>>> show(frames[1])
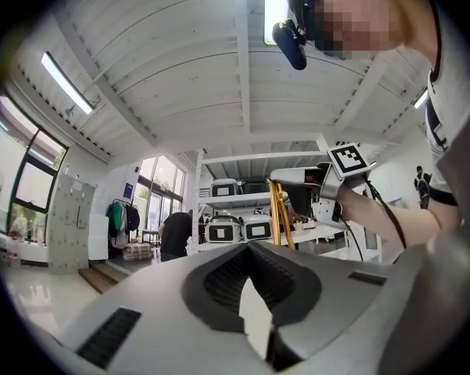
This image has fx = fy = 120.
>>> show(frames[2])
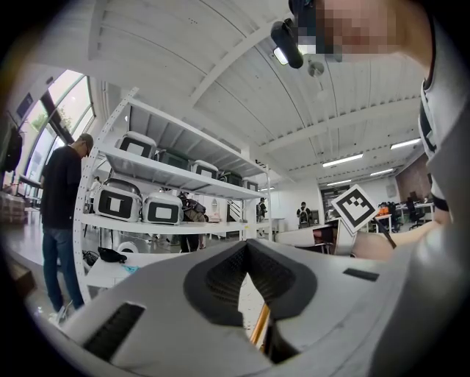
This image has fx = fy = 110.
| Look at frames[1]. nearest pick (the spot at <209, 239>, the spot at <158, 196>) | spot at <209, 239> |
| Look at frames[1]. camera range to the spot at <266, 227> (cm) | 100 |
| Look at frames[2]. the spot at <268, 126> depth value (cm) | 204 |
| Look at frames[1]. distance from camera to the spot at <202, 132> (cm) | 200 |
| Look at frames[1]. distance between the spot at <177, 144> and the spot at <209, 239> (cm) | 184 |
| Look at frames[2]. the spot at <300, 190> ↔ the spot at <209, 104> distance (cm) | 462 |
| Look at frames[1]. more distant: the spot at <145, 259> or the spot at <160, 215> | spot at <160, 215> |
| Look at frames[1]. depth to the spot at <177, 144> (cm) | 200 |
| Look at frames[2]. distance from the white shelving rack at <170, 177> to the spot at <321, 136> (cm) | 296 |
